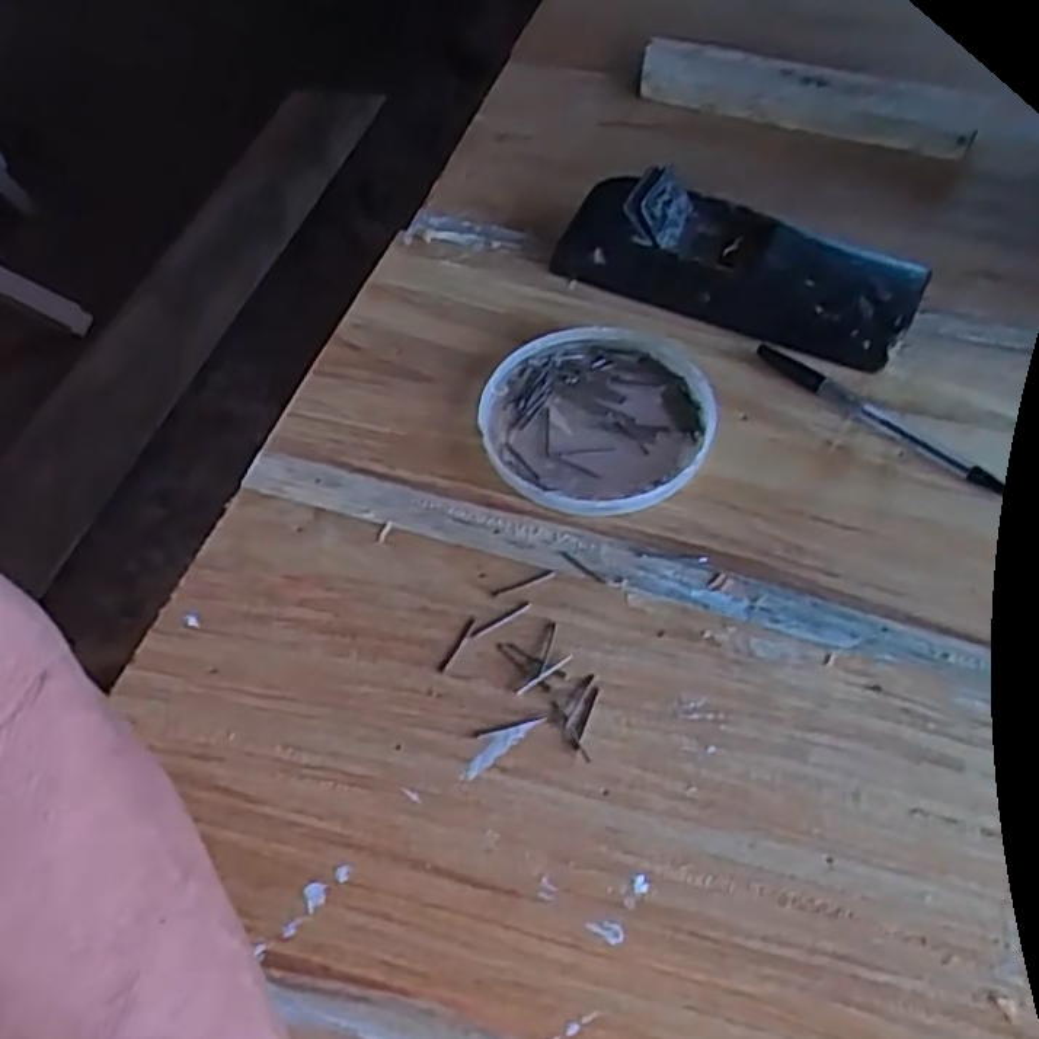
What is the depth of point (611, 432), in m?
0.499
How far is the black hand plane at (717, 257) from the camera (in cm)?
53.9
